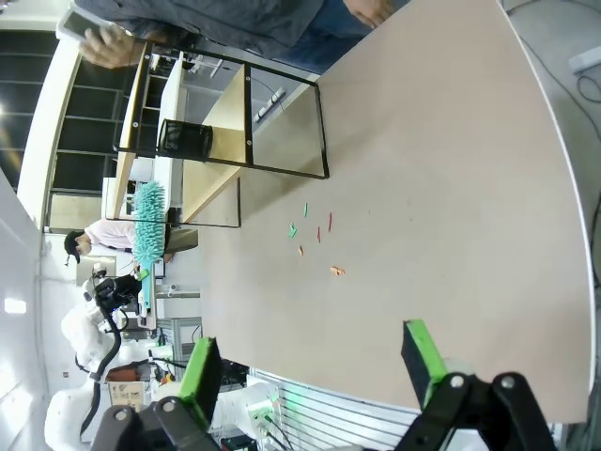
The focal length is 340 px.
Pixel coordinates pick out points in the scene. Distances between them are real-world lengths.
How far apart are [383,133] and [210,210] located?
79.9 centimetres

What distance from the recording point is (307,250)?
2.126 feet

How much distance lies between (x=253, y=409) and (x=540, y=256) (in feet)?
3.10

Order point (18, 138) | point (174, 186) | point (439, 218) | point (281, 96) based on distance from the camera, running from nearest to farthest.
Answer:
point (439, 218)
point (174, 186)
point (281, 96)
point (18, 138)

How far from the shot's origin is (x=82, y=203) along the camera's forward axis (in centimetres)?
519.9

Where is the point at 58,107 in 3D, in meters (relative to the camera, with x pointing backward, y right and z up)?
(-4.635, -4.322, 2.226)

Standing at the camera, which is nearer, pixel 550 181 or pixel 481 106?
pixel 550 181

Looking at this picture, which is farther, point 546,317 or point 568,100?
point 568,100

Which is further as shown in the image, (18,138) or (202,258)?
(18,138)

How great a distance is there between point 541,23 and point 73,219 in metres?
6.57

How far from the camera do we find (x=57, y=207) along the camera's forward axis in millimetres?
4913

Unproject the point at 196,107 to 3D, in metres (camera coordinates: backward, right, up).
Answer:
(-2.196, -0.735, 0.879)

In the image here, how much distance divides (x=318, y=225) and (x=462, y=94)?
343mm

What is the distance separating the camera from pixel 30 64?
14.085ft

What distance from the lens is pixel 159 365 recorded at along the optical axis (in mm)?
2264

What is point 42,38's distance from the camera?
14.433 feet

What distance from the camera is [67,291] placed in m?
4.92

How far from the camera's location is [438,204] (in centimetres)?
40.8

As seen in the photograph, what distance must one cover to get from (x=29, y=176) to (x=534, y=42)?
6.43m

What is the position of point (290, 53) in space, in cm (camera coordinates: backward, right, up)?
(-78.2, -2.7, 45.8)

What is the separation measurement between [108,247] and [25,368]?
3203 millimetres

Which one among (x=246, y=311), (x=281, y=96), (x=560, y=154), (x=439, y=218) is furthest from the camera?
(x=281, y=96)

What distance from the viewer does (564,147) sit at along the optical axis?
26.7 cm
